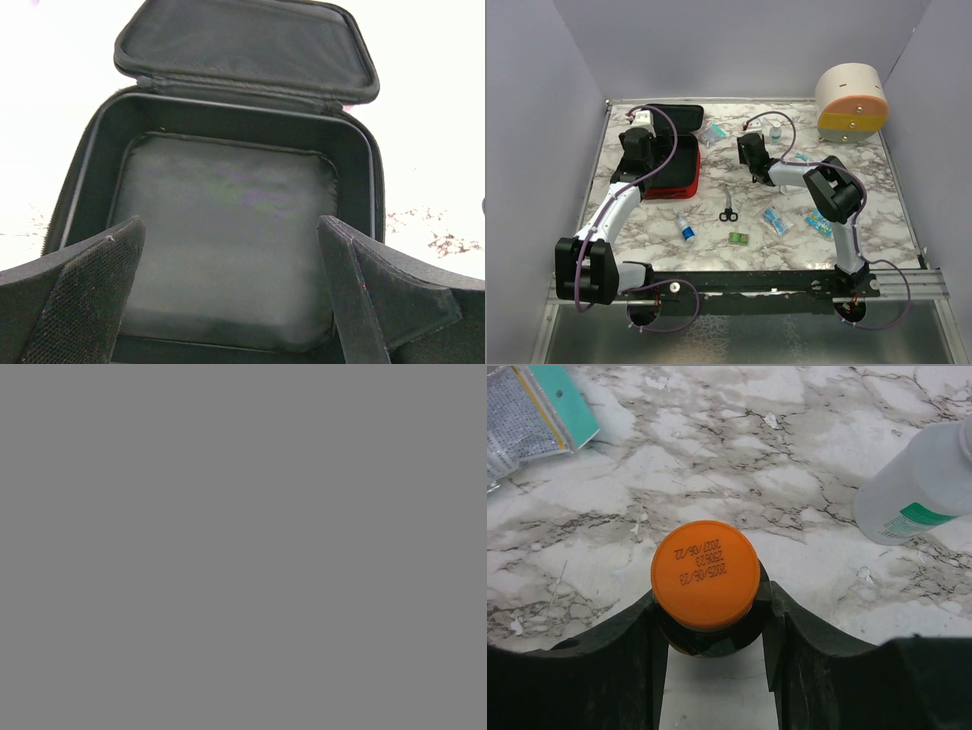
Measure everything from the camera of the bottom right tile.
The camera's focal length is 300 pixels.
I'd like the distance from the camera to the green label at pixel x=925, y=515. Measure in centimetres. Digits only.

14.4

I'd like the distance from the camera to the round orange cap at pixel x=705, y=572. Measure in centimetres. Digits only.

8.5

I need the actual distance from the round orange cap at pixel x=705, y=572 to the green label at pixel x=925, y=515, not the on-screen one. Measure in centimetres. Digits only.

12.0

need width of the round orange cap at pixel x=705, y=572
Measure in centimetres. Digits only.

3.3

